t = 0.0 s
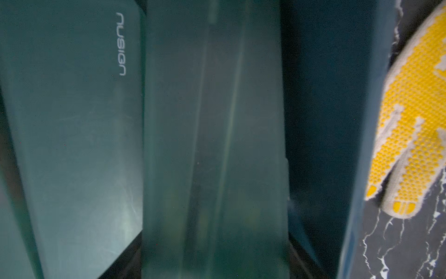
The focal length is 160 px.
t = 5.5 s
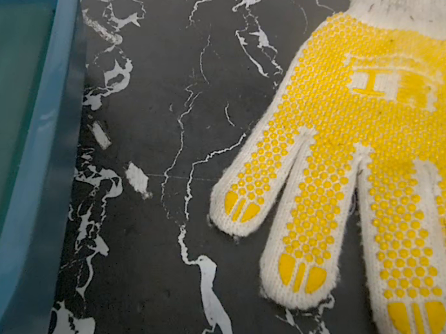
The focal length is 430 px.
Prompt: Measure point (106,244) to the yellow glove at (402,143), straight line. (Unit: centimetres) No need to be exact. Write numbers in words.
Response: fourteen centimetres

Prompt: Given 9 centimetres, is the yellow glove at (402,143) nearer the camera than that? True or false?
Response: false

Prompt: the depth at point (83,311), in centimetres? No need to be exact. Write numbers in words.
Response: seventeen centimetres

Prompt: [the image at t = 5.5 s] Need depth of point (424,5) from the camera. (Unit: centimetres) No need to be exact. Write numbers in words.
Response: twenty-seven centimetres

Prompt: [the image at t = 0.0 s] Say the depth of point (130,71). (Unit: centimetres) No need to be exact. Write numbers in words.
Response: eleven centimetres

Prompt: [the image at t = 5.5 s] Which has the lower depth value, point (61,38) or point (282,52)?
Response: point (61,38)

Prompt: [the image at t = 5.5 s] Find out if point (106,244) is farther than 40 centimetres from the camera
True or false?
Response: false

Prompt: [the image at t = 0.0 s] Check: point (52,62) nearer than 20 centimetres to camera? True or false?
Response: true

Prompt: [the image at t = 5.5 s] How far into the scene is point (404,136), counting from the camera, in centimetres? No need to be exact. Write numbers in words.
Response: twenty-one centimetres

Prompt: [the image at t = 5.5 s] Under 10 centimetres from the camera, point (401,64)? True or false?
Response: false

